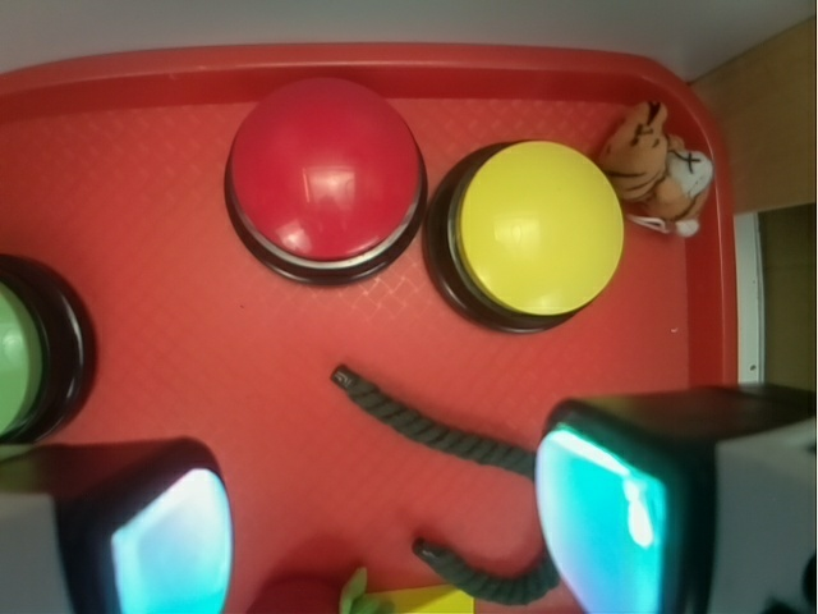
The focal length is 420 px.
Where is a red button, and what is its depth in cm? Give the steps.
Position in the image: (325, 159)
Edge pixels: (243, 213), (406, 126)
Apparent size = √((406 - 243)² + (213 - 126)²) = 185 px
Physical size ≈ 7.0 cm
Depth = focal length · physical size / apparent size = 420 · 7.0 / 185 = 15.9 cm
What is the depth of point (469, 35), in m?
0.18
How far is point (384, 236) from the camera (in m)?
0.16
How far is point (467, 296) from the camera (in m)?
0.18
